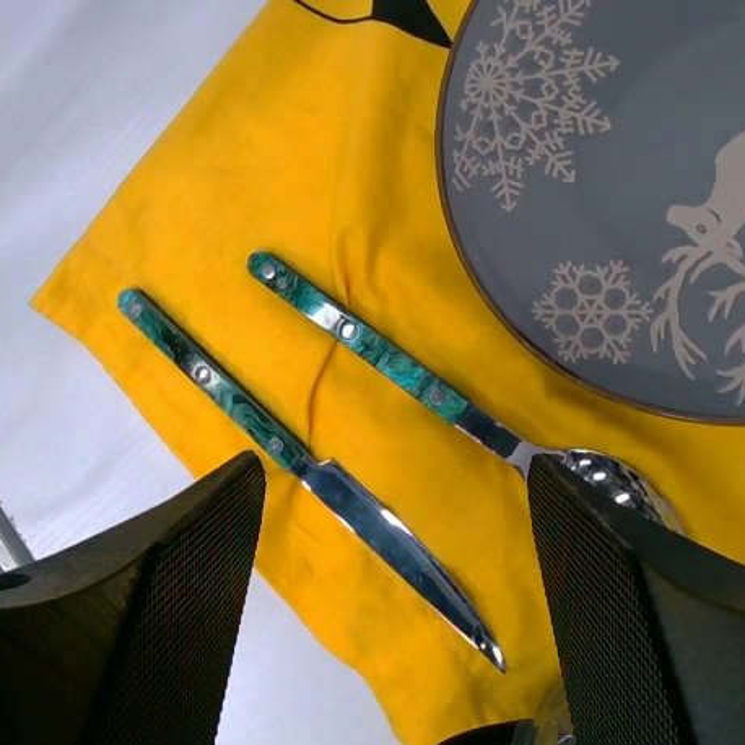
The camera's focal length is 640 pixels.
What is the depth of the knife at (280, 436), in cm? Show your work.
Physical size ≈ 22.1 cm
Endpoints: (125, 291), (491, 635)
Apparent size = √((491 - 125)² + (635 - 291)²) = 502 px
Depth = focal length × physical size / apparent size = 640 × 22.1 / 502 = 28.2 cm
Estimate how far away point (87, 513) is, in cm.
30.9
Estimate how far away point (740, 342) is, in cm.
22.7
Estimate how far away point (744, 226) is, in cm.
23.0
